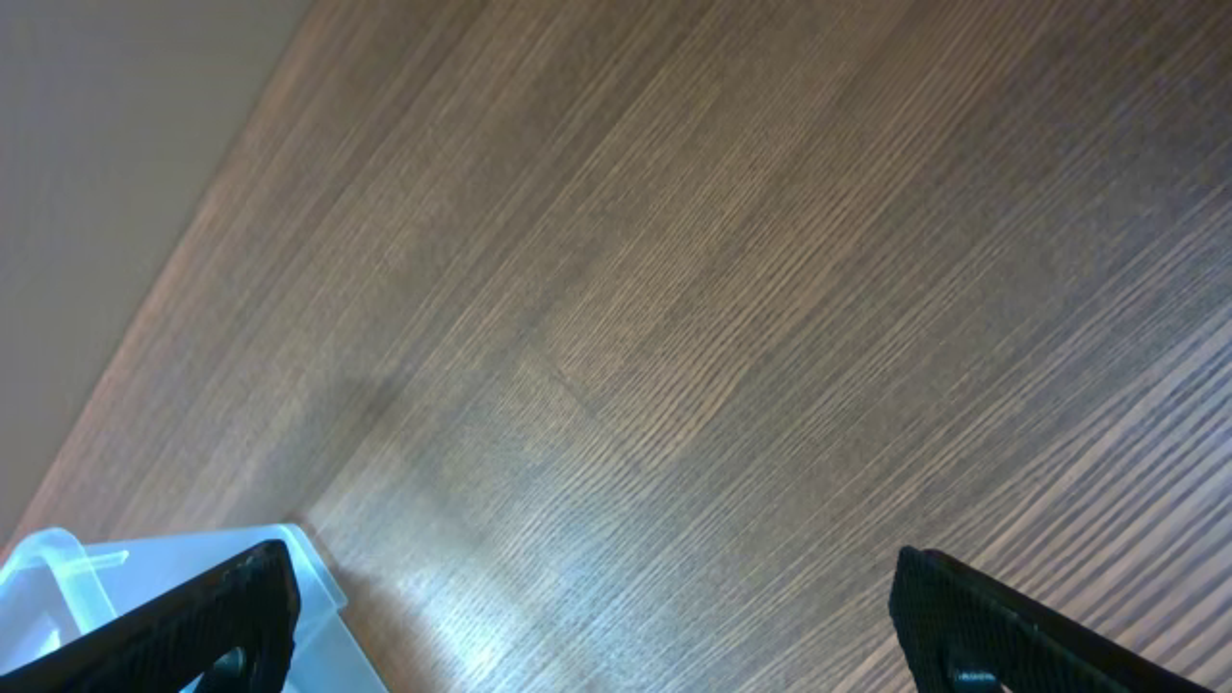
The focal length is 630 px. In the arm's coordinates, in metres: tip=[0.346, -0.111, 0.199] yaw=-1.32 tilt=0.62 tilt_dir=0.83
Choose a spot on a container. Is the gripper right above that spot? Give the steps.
Container: at (74, 586)
Where the gripper would land: (776, 454)
Offset right in the picture ≈ -0.286 m
Offset up in the picture ≈ -0.059 m
Picture right, in the arm's axes = (cos(yaw), sin(yaw)) = (cos(-1.32), sin(-1.32)) = (0.248, -0.969)
Picture up, in the arm's axes = (-sin(yaw), cos(yaw)) = (0.969, 0.248)
Move = offset right * picture right + offset up * picture up = -0.286 * (0.248, -0.969) + (-0.059) * (0.969, 0.248) = (-0.128, 0.263) m
Target = tip + move = (0.346, -0.111) + (-0.128, 0.263) = (0.218, 0.152) m
Distance to move = sqrt((-0.128)^2 + 0.263^2) = 0.292 m
Lined up (within 0.02 m)? 0.292 >= 0.02, so no
